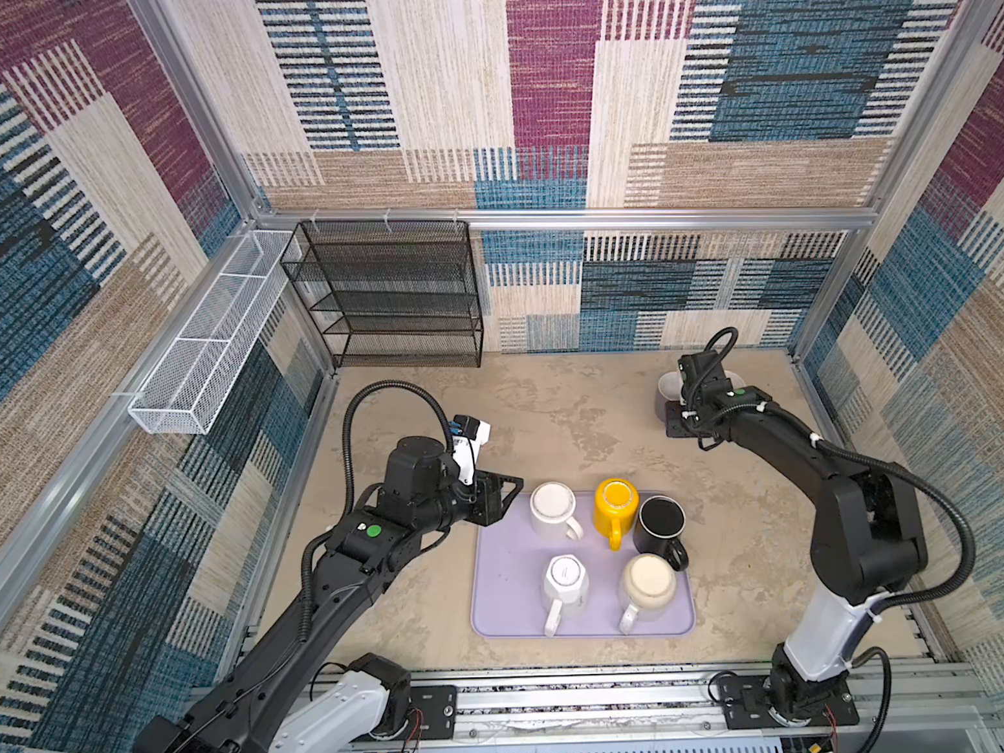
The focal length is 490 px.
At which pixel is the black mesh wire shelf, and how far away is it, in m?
(380, 293), 1.126 m
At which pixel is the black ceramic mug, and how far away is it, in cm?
(661, 519), 84.8 cm
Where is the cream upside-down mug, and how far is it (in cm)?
(649, 580), 78.8 cm
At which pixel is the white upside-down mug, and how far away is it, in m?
(552, 506), 0.886 m
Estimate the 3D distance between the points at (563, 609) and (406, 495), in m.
0.356
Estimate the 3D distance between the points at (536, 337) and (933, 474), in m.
0.847
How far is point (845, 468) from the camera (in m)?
0.527
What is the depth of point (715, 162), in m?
0.905
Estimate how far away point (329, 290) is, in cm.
107.8
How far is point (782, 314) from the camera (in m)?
1.190
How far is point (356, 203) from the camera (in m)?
0.949
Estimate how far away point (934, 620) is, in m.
0.858
